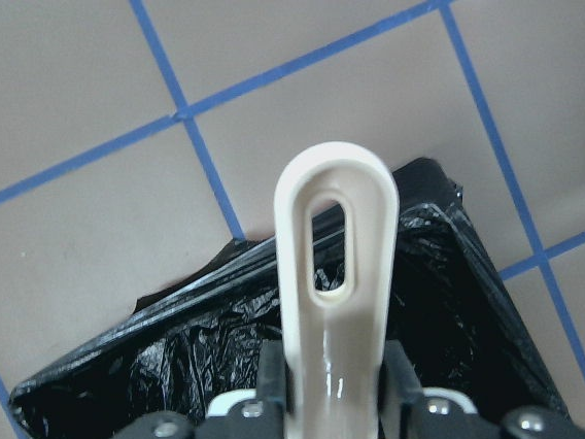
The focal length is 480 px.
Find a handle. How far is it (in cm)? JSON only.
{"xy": [335, 329], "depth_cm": 15.3}
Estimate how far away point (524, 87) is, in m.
0.418
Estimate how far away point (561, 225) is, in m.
0.429
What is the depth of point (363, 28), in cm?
40.7
